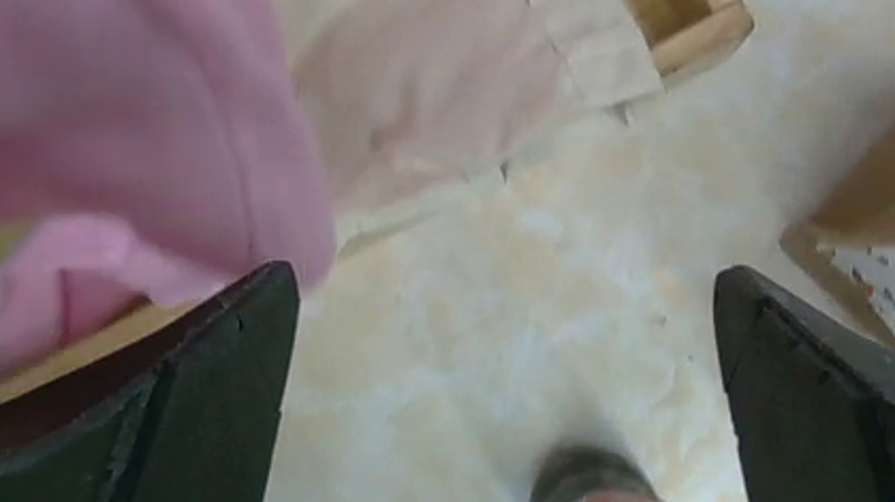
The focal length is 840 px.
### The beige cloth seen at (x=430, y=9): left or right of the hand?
left

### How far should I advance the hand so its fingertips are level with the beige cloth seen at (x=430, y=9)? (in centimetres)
21.3 centimetres

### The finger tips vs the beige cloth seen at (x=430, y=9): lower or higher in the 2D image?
lower

